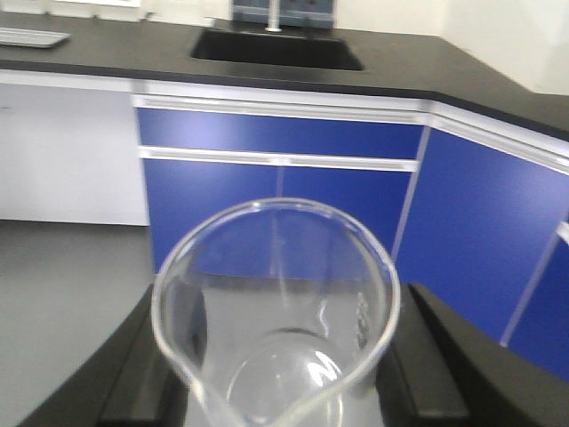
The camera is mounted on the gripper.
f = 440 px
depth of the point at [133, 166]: 161 cm
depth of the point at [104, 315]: 138 cm
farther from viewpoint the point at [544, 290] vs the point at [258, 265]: the point at [544, 290]
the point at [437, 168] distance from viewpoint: 124 cm
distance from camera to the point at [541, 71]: 116 cm
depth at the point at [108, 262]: 159 cm
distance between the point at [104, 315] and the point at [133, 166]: 53 cm
